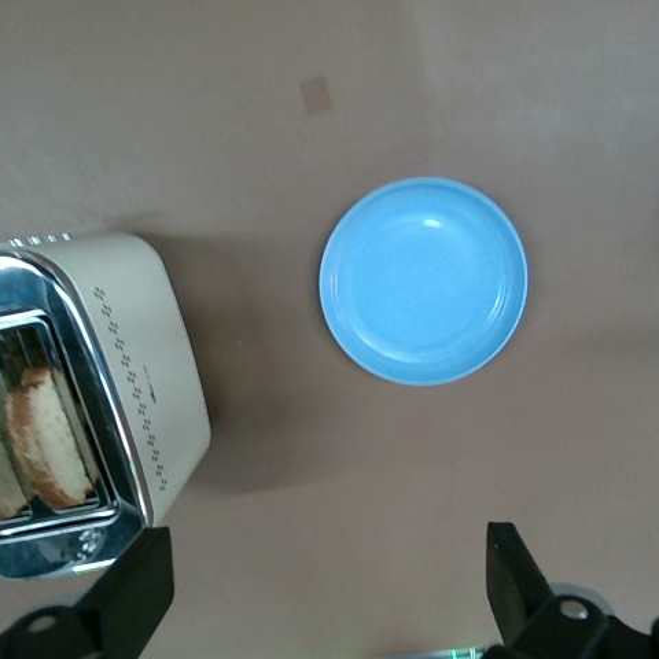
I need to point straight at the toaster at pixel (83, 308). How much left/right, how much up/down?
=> To line the gripper up with the toaster at pixel (83, 308), it should move 7.3 inches to the left and 2.5 inches up.
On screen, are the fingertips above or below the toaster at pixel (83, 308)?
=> In the picture, the fingertips are below the toaster at pixel (83, 308).
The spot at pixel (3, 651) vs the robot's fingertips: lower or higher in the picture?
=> The spot at pixel (3, 651) is lower in the picture.
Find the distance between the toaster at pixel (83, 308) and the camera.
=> In this image, the depth of the toaster at pixel (83, 308) is roughly 14.3 inches.
